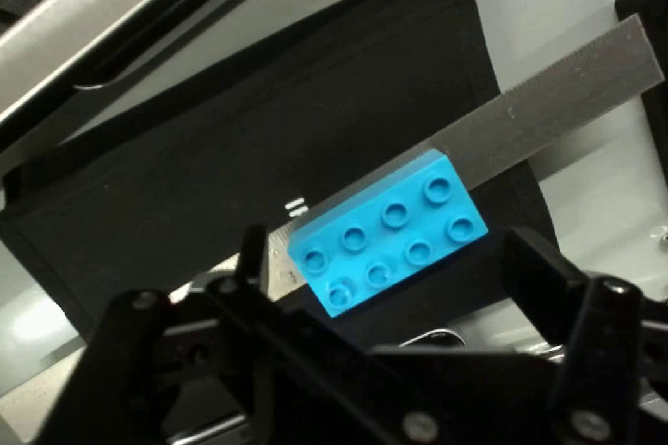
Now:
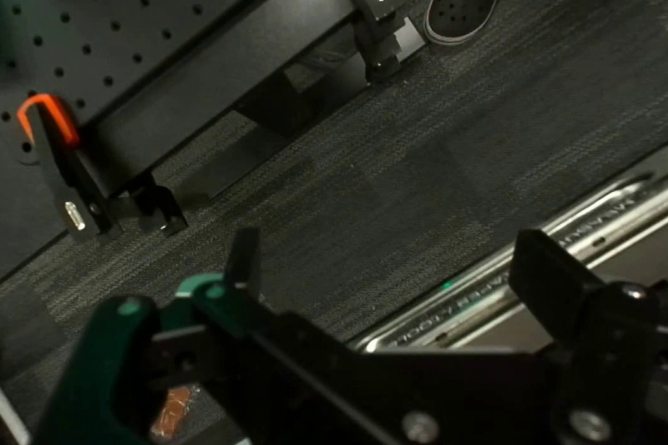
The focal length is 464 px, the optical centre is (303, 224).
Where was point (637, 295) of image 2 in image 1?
on the gripper
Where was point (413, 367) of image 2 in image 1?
on the gripper
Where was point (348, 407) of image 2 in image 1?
on the gripper
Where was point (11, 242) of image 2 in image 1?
out of view
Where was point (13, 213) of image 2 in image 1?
out of view
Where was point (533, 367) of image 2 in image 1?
on the gripper
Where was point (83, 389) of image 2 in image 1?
on the gripper
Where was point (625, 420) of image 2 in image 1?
on the gripper
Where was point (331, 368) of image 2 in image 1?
on the gripper
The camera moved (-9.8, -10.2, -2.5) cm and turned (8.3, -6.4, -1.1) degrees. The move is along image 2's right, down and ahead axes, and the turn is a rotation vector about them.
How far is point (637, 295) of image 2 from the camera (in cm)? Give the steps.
Same point in image 1: it moves with the camera, so can't triangulate
Depth ≈ 11.4 cm
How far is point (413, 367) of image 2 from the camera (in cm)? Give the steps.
Same point in image 1: it moves with the camera, so can't triangulate
Depth ≈ 8.9 cm
